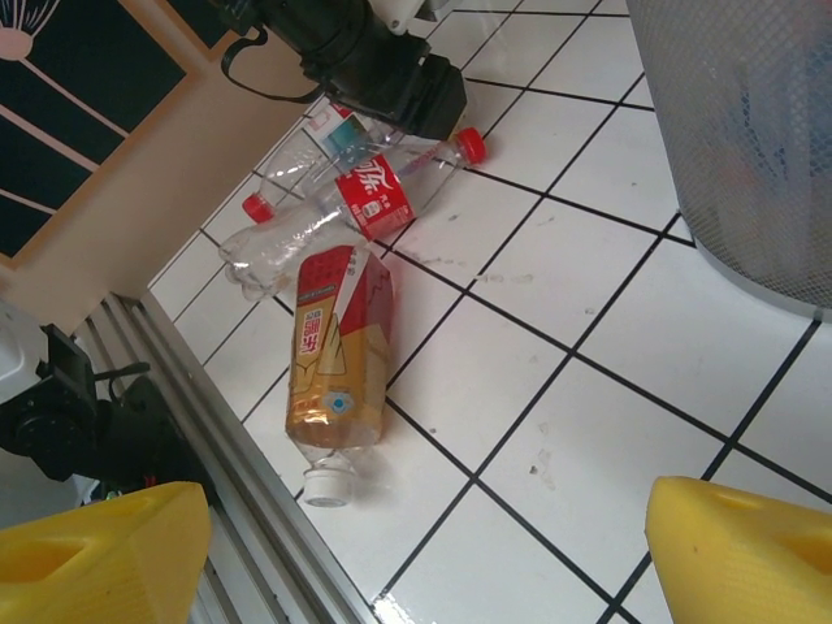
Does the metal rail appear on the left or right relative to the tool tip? left
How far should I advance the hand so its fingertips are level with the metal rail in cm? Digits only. 24.3
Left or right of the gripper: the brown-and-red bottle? left
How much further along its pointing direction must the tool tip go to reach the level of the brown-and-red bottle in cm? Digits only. 21.6
